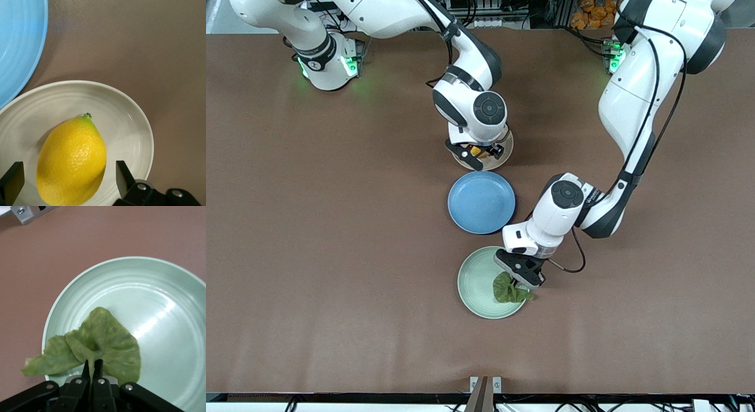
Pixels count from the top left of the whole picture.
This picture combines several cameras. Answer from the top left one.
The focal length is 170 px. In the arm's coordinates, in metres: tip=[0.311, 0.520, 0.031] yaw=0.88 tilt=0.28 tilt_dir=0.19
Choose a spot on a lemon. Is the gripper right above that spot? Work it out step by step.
Lemon: at (71, 162)
Where the gripper would land: (70, 164)
Offset right in the image ≈ -0.003 m
Offset up in the image ≈ 0.022 m
Image right, in the arm's axes = (cos(yaw), sin(yaw)) = (cos(0.88), sin(0.88)) = (0.637, 0.771)
Image up, in the arm's axes = (-sin(yaw), cos(yaw)) = (-0.771, 0.637)
Move = offset right × image right + offset up × image up = -0.003 × (0.637, 0.771) + 0.022 × (-0.771, 0.637) = (-0.019, 0.012) m
New position = tip + move = (0.311, 0.520) + (-0.019, 0.012) = (0.292, 0.532) m
Length of the move = √((-0.019)² + 0.012²) = 0.022 m
Lined up (within 0.02 m)? 0.022 ≥ 0.02, so no
